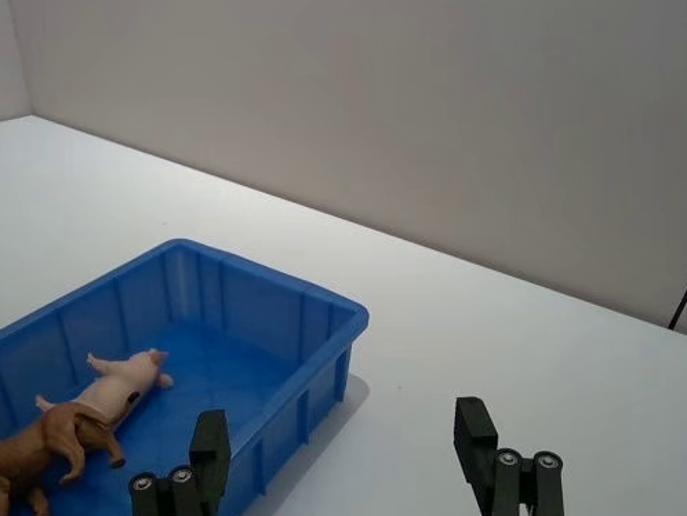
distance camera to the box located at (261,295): 40.5 centimetres
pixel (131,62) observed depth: 72.5 centimetres
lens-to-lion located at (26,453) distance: 28.5 centimetres
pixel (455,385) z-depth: 41.8 centimetres
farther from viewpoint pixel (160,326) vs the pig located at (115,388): Pixel (160,326)
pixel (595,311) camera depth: 51.6 centimetres
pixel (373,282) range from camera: 53.5 centimetres
